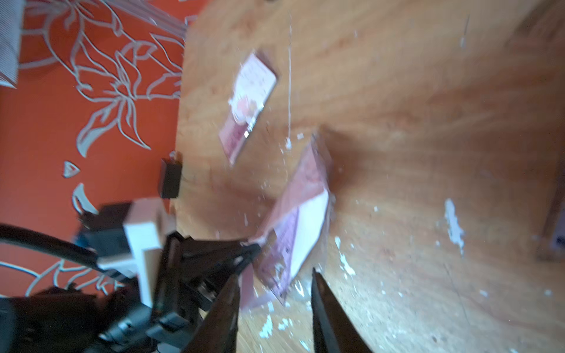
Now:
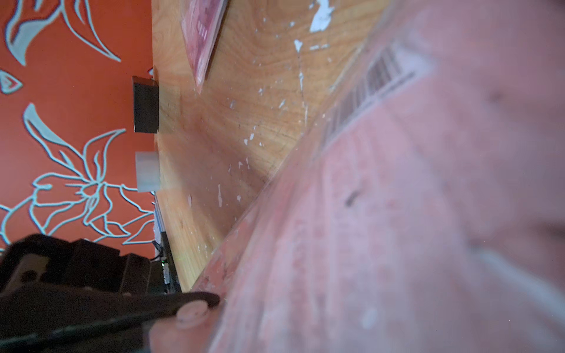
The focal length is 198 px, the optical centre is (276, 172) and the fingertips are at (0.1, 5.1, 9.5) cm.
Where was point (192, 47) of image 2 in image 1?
[228, 146]
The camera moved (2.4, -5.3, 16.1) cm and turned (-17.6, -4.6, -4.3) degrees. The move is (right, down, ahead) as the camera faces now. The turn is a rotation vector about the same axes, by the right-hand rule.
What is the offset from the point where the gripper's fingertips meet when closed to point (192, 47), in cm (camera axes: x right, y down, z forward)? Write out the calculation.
Same point in image 1: (228, 146)
Lens distortion: small
With the camera's turn undone = (228, 146) rotated by (17.6, 4.6, 4.3) degrees = (246, 77)
Shift in x = 246 − 192 = 54 px
Pixels from centre = 246 − 276 = -30 px
Depth = (focal length × move right − pixels from centre × move ahead) ÷ shift = (198 × 2.4 − (-30) × 16.1) ÷ 54 = (475.2 − (-483)) ÷ 54 = 958.2 ÷ 54 = 17.7 cm
Right of the camera ≈ -7.5 cm
Down from the camera ≈ -10.4 cm
From the fingertips = (right, down, depth) − fingertips = (-7.5, -10.4, 17.7) − (0.1, 5.1, 9.5) = (-7.6, -15.5, 8.2) cm
Between the fingers? no
